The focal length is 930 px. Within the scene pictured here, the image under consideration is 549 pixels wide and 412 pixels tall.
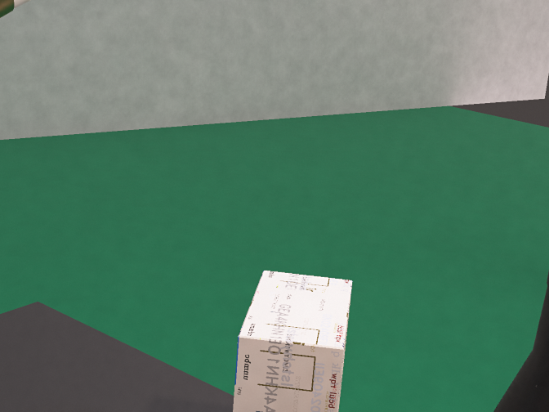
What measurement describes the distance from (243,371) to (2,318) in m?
0.40

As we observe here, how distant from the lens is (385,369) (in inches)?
85.39

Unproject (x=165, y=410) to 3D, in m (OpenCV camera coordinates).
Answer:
(-0.084, 0.157, 0.717)

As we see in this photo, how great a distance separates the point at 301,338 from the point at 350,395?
5.140 ft

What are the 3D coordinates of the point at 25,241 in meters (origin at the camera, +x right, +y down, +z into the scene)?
(-0.736, 0.105, 2.785)

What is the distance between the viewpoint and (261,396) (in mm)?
527

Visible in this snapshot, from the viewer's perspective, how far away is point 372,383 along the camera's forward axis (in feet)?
6.88

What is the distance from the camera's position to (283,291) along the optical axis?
0.58 m

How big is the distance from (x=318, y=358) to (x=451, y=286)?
2.23 meters

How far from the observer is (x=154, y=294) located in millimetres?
2483

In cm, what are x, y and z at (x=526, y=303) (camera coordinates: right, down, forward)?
(71.1, 27.6, 260.2)

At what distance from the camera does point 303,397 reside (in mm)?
524

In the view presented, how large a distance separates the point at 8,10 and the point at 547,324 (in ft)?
1.07

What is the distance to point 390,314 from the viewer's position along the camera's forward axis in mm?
2468

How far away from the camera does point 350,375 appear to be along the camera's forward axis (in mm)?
2127

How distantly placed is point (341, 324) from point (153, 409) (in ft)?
0.77

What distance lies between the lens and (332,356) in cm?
51.4
